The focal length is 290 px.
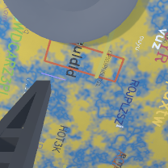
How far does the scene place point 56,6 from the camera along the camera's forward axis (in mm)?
388

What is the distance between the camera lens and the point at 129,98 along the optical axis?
45.2 cm

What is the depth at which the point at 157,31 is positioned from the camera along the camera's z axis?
0.400m

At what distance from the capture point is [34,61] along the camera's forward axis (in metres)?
0.431

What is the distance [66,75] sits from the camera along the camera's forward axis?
439 millimetres

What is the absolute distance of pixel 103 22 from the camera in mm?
384
